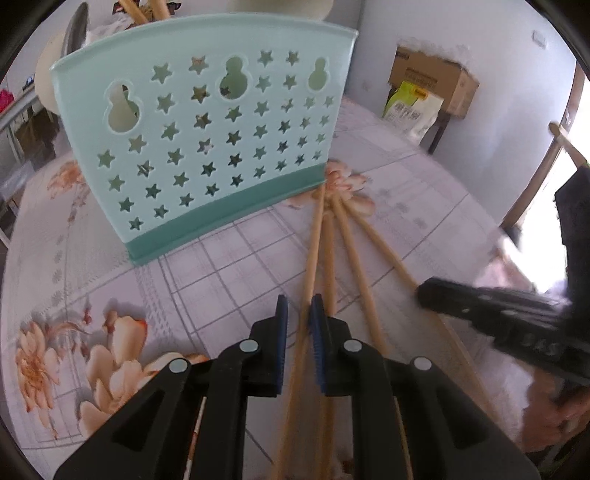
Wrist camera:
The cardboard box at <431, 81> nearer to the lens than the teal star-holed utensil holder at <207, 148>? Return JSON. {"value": false}
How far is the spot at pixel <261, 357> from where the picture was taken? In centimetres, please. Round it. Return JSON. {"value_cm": 8}
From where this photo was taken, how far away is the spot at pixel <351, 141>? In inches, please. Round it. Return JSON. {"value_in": 11}
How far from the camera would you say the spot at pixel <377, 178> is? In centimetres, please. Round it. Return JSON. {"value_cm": 23}
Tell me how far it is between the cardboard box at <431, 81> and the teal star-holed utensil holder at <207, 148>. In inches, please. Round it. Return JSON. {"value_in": 53}
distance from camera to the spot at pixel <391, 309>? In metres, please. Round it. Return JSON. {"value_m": 0.14}
